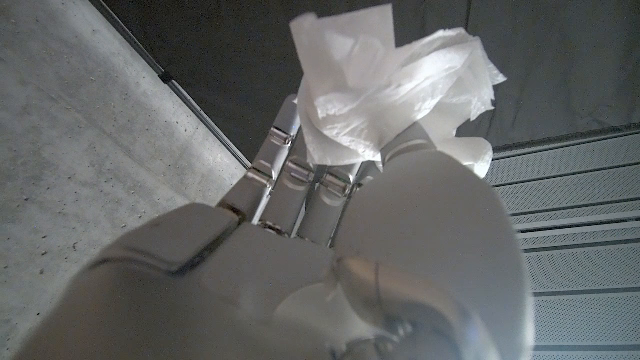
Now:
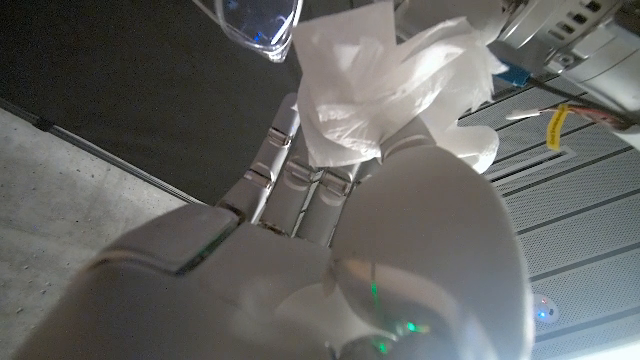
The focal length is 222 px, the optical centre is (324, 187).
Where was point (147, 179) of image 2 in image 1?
[224, 142]
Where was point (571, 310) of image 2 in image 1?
out of view
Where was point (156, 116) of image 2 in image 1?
[251, 87]
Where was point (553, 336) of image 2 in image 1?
out of view
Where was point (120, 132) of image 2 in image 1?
[217, 96]
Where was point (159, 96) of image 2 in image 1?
[260, 70]
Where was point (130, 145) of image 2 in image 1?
[220, 109]
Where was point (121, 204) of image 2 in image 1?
[201, 160]
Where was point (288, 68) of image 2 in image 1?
hidden
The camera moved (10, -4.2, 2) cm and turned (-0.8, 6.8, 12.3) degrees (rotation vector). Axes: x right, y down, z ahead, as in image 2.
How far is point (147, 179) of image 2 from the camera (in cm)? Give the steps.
In image 1: (224, 142)
Lens distortion: small
With the camera's turn undone = (224, 142) rotated by (0.8, -6.8, -12.3) degrees = (182, 163)
Disparity in x = 182 - 147 = 35 px
Pixels from centre = 182 - 324 = -142 px
Depth = (focal length * move right - pixels from centre * move ahead) / disparity = (222 * 10 - (-142) * 2) / 35 = (2220 - (-284)) / 35 = 2504 / 35 = 71.5 cm
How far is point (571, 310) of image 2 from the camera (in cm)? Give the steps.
In image 1: out of view, so can't triangulate
Depth by eye ≈ 93.6 cm
